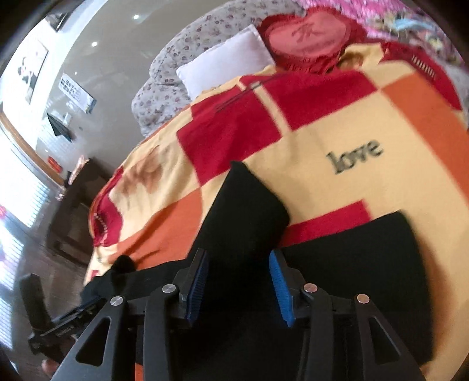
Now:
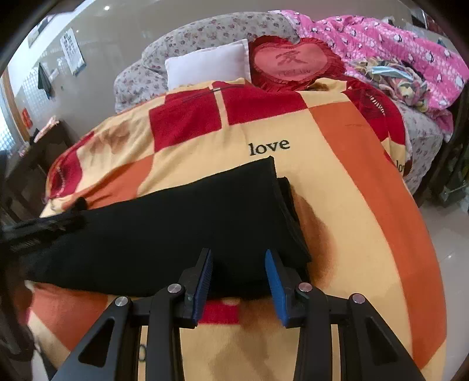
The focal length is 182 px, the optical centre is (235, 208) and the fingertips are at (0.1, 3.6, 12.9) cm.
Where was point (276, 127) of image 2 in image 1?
[352, 123]
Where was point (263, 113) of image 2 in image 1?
[328, 107]
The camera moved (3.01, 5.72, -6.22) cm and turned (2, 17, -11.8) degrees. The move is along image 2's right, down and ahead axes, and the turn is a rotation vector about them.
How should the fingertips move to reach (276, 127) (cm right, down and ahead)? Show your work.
Match in image 1: (352, 123)
Lens distortion: large, but it mostly cancels out here
With the camera's turn undone = (352, 123) rotated by (-2, -17, 11.8) degrees = (297, 158)
Shift in y = 158 - 127 = 31 px
Pixels from centre = 158 - 208 = -50 px
Depth = (focal length × move down - pixels from centre × move ahead) / shift = (182 × 5.72 - (-50) × (-6.22)) / 31 = (1041.04 - 311) / 31 = 730.04 / 31 = 23.5 cm
Right of the camera ≈ 5.8 cm
Down from the camera ≈ -11.5 cm
From the fingertips = (right, down, depth) - fingertips = (5.8, -11.5, 23.5) - (0.1, 3.6, 12.9) = (5.7, -15.1, 10.6) cm
Between the fingers? no
